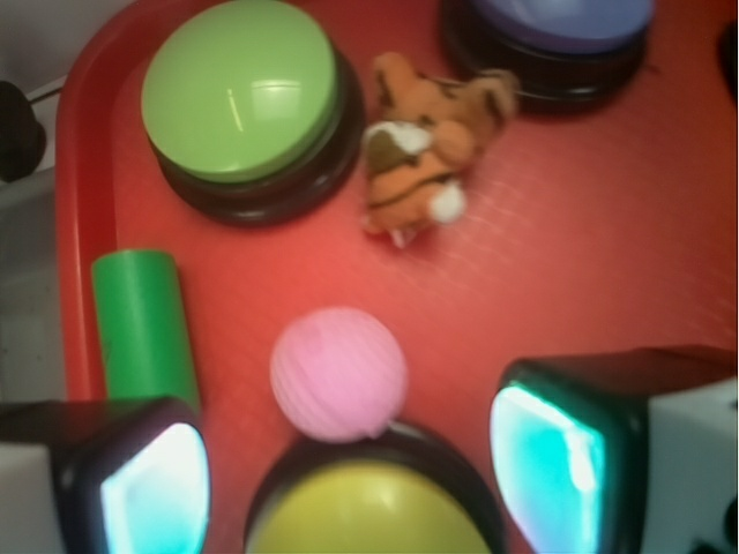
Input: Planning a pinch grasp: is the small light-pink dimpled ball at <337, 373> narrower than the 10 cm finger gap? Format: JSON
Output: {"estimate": true}
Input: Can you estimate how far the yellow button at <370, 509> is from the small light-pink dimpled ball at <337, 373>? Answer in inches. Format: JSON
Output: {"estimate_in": 1.5}
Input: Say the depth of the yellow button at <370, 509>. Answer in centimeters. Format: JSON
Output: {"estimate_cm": 10.0}
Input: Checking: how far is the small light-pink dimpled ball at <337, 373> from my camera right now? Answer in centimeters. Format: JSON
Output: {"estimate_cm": 10.7}
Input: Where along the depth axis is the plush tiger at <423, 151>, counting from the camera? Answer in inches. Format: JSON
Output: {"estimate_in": 4.7}
